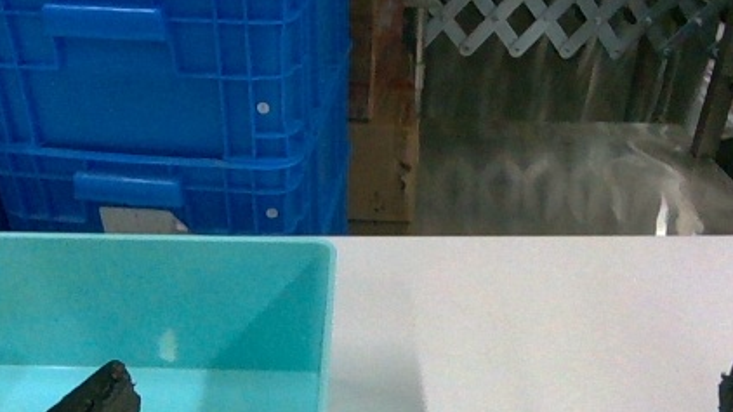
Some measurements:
> Would the blue box at <216, 322> remain out ahead of the end effector after it moves 50 cm forward?
no
> what's the side-to-side gap from the fingers to the blue box at <216, 322>
In centimeters, please.
left by 10.1 cm
